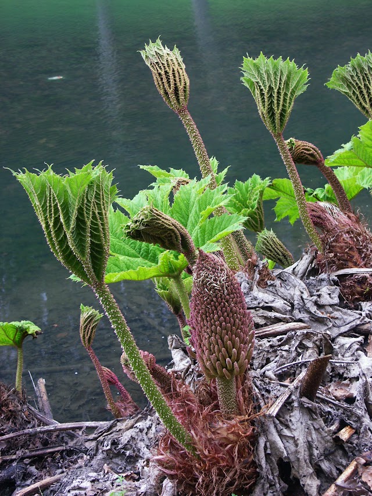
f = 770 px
Question: Depth check: is the wooden stick seen at 279,329 in front of the pink-brown inflorescence seen at 220,324 from the camera's point of view?
(A) Yes
(B) No
Answer: B

Question: Depth check: is the prickly stem seen at 297,189 in front of the large serrated green leaf seen at 74,216 from the camera's point of view?
(A) Yes
(B) No
Answer: B

Question: Depth check: is pixel 246,193 in front of the gunnera plant seen at 178,102 from the camera's point of view?
(A) Yes
(B) No
Answer: B

Question: Checking: how far is pixel 343,403 from my camera right now?
(A) 90 centimeters
(B) 146 centimeters
Answer: B

Question: How far is the prickly stem seen at 297,189 located from the wooden stick seen at 279,329?
(A) 20 centimeters
(B) 12 centimeters
(C) 34 centimeters
Answer: C

Question: quick q: pixel 102,254 under 60 centimeters from the cam?
(A) No
(B) Yes
Answer: A

Question: i need the depth for pixel 231,353
(A) 80 centimeters
(B) 132 centimeters
Answer: B

Question: How long would a straight line from the pink-brown inflorescence seen at 220,324 to the gunnera plant seen at 178,102 be?
(A) 63 centimeters
(B) 107 centimeters
Answer: A

